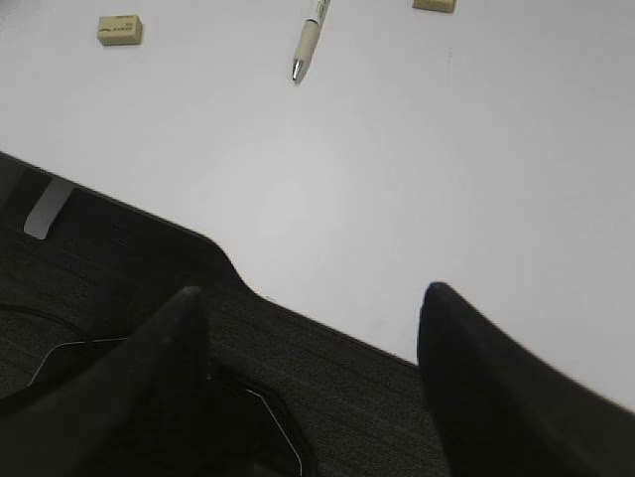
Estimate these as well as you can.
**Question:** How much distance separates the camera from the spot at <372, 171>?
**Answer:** 13.9 inches

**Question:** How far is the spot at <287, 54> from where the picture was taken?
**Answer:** 15.5 inches

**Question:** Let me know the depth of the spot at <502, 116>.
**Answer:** 14.3 inches

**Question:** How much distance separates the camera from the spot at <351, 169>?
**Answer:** 14.0 inches

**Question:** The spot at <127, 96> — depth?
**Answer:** 15.3 inches

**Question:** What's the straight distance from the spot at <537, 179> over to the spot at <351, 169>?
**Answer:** 5.1 inches

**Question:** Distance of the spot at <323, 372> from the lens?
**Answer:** 37.6 inches

